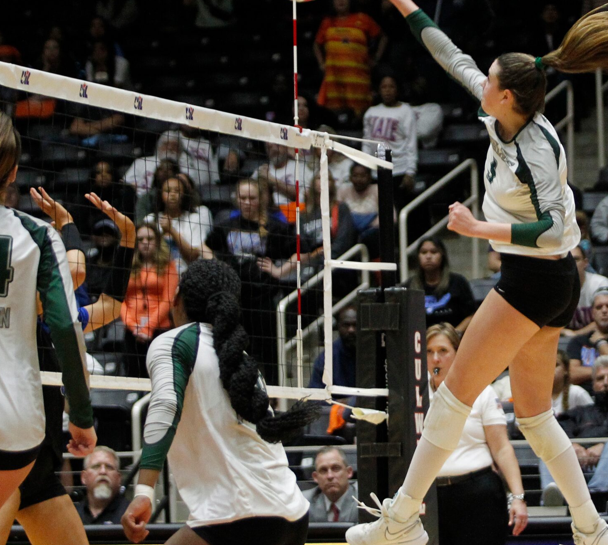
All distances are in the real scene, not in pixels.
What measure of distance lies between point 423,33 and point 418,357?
1870 millimetres

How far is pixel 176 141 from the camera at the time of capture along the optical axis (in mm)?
19596

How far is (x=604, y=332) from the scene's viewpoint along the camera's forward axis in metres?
17.0

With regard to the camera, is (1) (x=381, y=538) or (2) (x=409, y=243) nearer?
(1) (x=381, y=538)

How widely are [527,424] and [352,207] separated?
36.9 feet

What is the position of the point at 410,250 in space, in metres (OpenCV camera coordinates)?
(0.86, -0.18, 20.10)

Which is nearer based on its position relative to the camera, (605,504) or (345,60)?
(605,504)

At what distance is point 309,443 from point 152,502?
761cm

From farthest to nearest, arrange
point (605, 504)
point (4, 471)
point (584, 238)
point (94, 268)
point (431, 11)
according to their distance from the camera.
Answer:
1. point (431, 11)
2. point (584, 238)
3. point (94, 268)
4. point (605, 504)
5. point (4, 471)

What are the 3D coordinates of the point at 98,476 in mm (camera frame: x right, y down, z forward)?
(-1161, 1154, 13996)

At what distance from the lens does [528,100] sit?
877 cm

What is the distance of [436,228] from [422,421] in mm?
9622

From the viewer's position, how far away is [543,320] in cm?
888

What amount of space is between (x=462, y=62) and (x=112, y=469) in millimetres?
5348

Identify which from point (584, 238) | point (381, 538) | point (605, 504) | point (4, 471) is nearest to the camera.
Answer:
point (4, 471)

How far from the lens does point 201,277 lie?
8.83m

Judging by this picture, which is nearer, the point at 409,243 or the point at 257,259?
the point at 257,259

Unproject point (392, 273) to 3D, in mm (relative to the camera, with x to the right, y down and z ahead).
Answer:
(389, 5, 10930)

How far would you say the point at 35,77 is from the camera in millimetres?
9882

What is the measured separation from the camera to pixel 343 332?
17429mm

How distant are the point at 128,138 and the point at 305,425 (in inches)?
650

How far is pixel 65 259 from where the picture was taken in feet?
26.0

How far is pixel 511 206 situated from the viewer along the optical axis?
8913mm
